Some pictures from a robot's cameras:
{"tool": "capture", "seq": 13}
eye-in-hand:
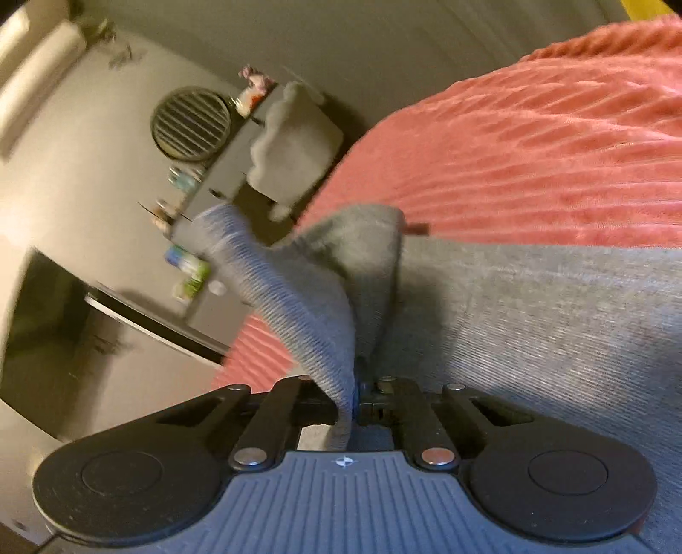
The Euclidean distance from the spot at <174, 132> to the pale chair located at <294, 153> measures 3.0 feet.
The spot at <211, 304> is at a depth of 4.2 feet.
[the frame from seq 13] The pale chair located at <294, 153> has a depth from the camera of 3.7 feet.
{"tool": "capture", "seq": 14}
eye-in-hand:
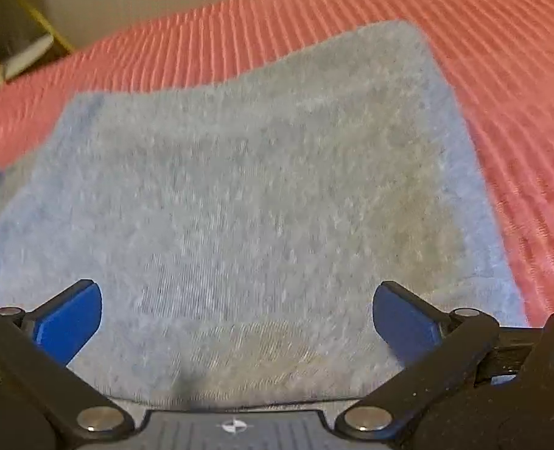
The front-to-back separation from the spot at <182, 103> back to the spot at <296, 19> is 0.4 feet.
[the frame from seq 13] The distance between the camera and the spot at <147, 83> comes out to 4.3 feet.
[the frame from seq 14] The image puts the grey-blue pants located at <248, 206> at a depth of 0.8 feet.
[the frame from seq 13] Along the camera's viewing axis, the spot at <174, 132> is 4.7 feet out.
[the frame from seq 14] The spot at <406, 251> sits 0.6 feet from the camera.
